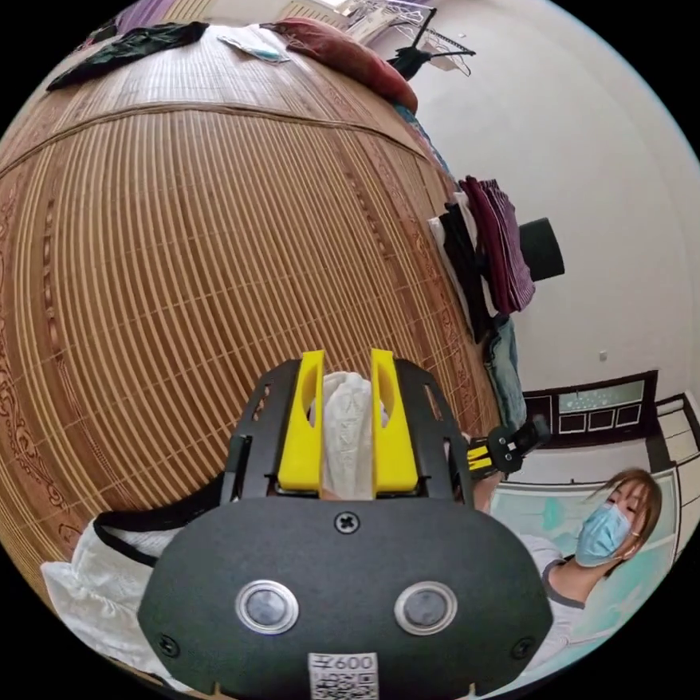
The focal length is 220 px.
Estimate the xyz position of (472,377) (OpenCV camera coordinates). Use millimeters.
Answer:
(319, 70, 534)

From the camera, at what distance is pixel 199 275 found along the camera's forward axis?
0.199m

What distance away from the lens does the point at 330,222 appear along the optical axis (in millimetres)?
328

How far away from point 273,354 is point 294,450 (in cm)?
19.1

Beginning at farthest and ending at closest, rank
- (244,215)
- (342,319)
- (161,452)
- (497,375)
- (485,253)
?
(497,375) > (485,253) > (342,319) > (244,215) > (161,452)

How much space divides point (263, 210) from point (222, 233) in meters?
0.072

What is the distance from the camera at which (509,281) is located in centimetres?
43.6

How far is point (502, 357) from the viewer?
0.707 m

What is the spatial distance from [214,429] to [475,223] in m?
0.618

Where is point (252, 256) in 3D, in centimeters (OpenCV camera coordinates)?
(-11.6, -11.2, 24.0)

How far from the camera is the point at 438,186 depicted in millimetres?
611

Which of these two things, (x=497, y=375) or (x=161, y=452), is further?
(x=497, y=375)

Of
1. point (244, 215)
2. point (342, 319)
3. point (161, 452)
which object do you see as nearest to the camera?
point (161, 452)

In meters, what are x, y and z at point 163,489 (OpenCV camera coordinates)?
(-0.181, 0.135, 0.145)

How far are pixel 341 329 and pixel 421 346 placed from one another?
191 mm

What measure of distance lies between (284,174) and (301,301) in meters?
0.212

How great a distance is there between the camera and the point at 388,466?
6.7 cm

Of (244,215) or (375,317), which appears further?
(375,317)

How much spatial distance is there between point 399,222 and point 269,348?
371 millimetres

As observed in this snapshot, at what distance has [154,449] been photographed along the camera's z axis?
0.488 ft

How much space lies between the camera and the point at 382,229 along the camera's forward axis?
15.64 inches

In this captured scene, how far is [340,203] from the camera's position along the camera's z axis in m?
0.343
